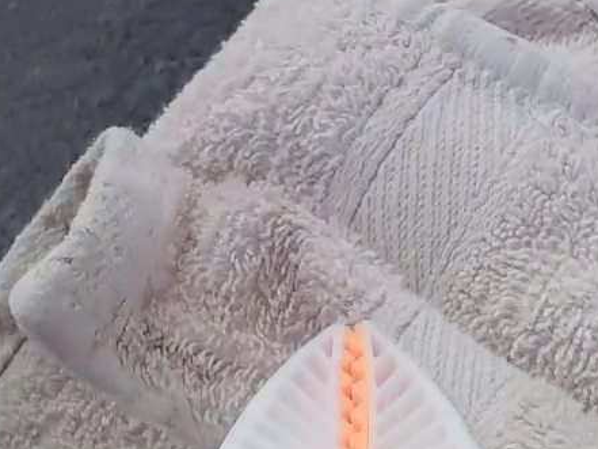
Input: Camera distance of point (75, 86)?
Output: 236 millimeters
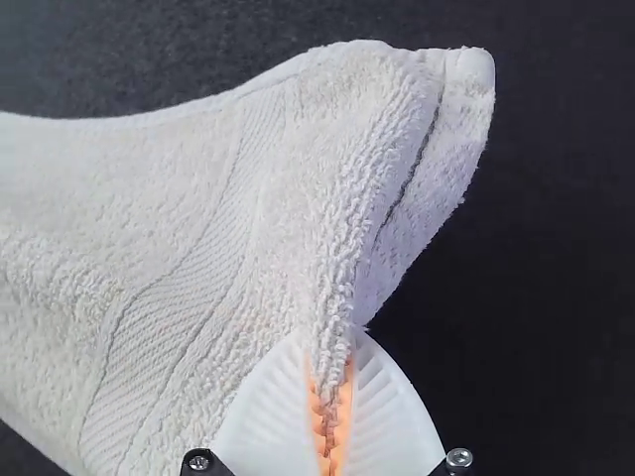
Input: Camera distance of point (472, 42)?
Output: 223 millimeters
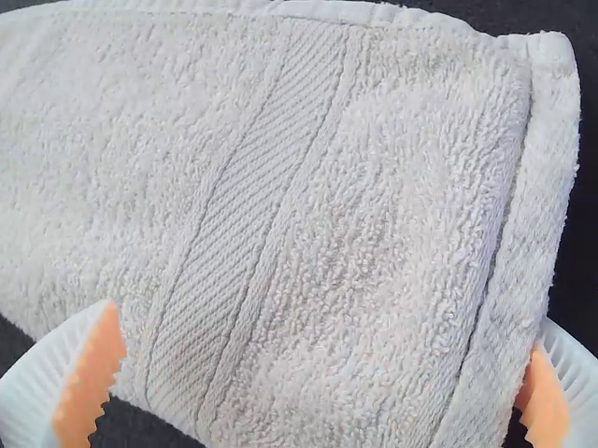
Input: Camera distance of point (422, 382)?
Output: 107 millimeters
